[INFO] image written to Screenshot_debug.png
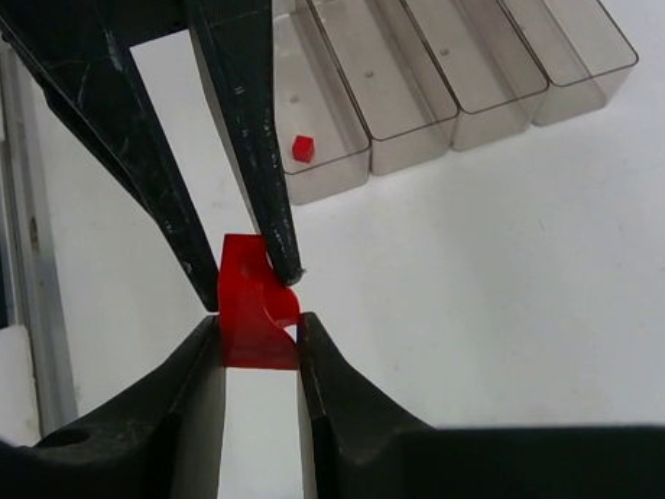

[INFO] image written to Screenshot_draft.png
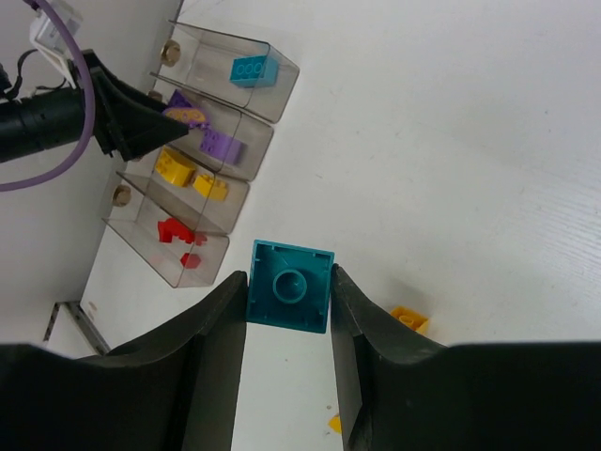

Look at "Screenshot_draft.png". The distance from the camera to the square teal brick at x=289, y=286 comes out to 14.4 cm.
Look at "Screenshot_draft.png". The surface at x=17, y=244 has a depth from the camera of 66.9 cm.
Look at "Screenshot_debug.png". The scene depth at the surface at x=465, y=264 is 49.5 cm.
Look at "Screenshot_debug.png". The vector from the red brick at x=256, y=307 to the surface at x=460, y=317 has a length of 36.8 cm.
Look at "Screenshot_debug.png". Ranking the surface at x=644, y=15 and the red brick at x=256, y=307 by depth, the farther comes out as the surface at x=644, y=15.
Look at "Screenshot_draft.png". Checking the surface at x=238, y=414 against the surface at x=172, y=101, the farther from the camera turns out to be the surface at x=172, y=101.
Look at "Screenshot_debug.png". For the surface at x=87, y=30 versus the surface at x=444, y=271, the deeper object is the surface at x=444, y=271.
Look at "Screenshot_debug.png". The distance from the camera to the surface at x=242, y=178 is 12.5 cm.
